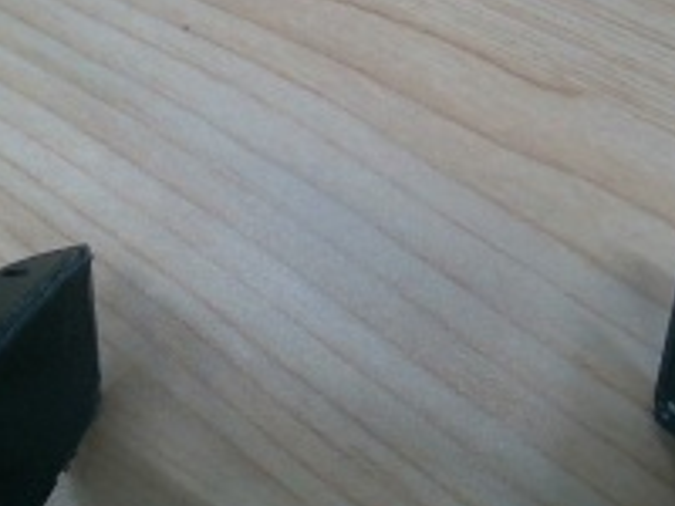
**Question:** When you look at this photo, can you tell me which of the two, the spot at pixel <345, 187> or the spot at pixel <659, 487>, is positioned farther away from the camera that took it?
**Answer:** The spot at pixel <345, 187>

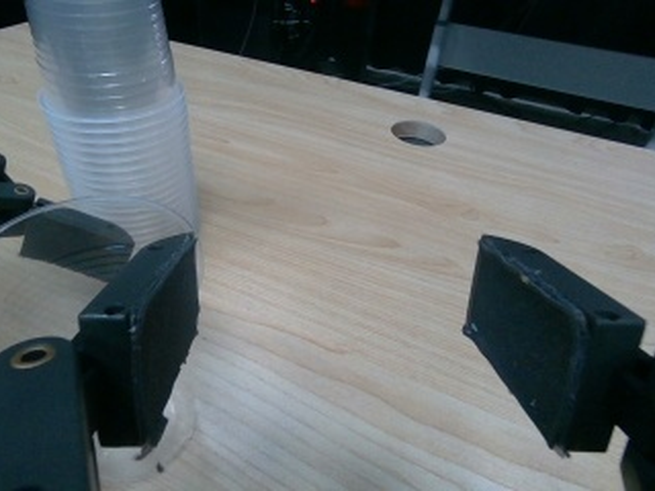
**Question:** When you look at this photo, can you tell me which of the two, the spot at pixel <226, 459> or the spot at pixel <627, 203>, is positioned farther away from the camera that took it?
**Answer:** The spot at pixel <627, 203>

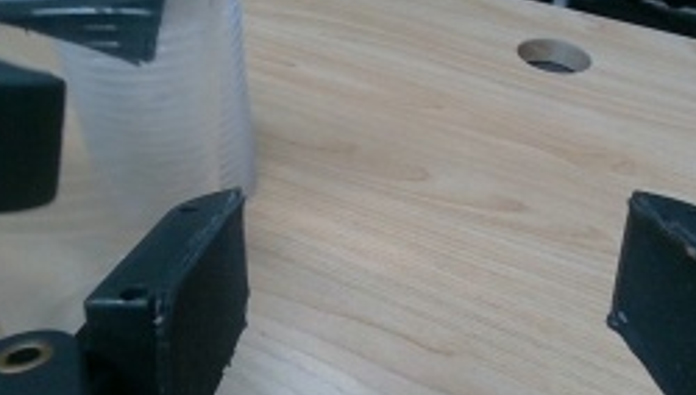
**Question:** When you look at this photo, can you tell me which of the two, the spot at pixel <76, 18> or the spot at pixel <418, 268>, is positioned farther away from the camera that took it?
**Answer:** The spot at pixel <418, 268>

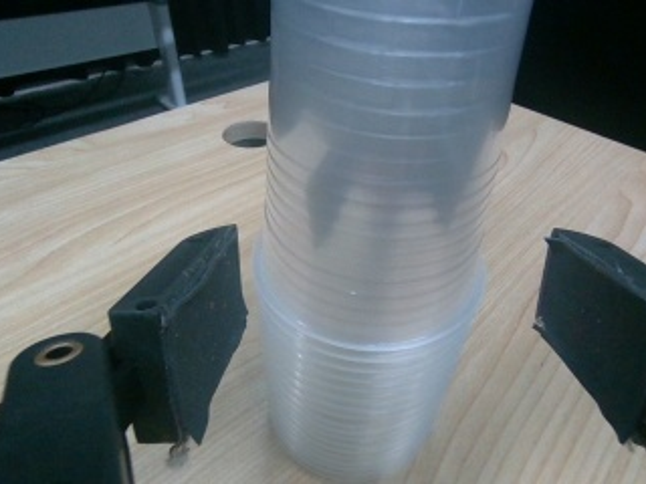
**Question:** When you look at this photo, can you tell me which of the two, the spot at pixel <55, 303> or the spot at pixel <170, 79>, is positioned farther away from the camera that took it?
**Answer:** The spot at pixel <170, 79>

